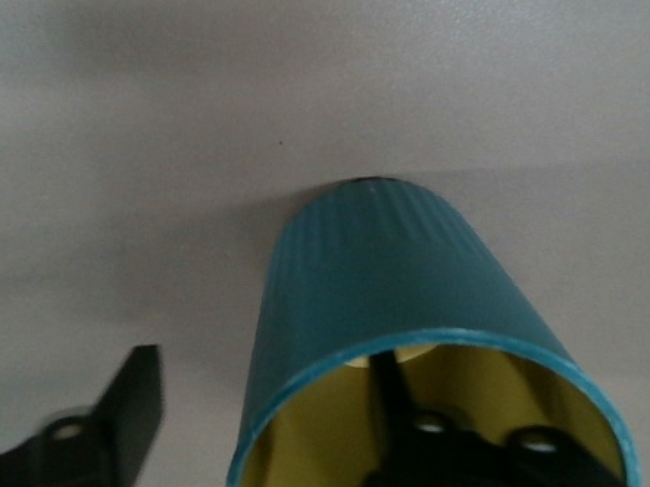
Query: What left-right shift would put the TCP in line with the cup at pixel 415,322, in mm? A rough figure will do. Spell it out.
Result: Thirty-one millimetres right
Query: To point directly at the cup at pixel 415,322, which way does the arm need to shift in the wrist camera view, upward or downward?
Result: Up
